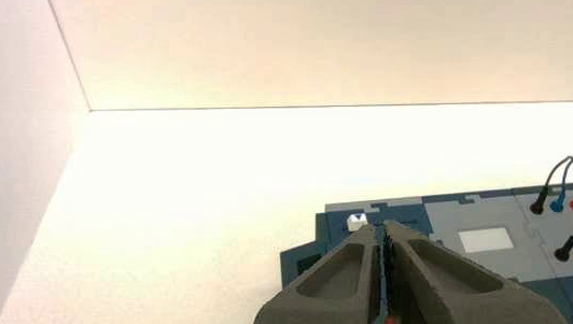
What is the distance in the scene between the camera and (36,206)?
1.877 feet

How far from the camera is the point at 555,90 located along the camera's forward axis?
69.2cm

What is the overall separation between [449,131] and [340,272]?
0.611 m

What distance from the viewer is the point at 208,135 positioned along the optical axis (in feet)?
2.220

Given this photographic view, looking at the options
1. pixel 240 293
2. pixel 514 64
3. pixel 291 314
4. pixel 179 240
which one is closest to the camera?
pixel 291 314

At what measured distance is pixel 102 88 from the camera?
0.696 m

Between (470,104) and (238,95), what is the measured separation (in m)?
0.358

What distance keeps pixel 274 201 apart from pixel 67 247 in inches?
9.23

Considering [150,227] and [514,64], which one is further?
[514,64]

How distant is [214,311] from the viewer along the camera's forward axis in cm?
48.7

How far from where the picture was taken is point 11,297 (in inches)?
20.17

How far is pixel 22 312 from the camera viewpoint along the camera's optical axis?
49.9 cm

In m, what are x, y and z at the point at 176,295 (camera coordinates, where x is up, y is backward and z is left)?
(-0.139, -0.501, 0.112)

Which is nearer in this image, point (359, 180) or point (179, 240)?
point (179, 240)

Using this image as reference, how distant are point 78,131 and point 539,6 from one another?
655 millimetres

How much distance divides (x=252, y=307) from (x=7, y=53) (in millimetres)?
367

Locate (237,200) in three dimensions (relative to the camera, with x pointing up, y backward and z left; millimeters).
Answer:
(-48, -589, 58)

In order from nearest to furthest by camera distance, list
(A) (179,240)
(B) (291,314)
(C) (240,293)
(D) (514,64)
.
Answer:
(B) (291,314)
(C) (240,293)
(A) (179,240)
(D) (514,64)

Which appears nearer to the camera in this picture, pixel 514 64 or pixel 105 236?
pixel 105 236

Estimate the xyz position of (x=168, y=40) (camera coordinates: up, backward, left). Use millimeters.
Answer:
(161, -642, 153)

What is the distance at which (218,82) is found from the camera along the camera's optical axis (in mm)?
688

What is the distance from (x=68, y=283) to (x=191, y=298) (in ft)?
0.432

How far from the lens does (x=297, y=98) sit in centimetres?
70.6
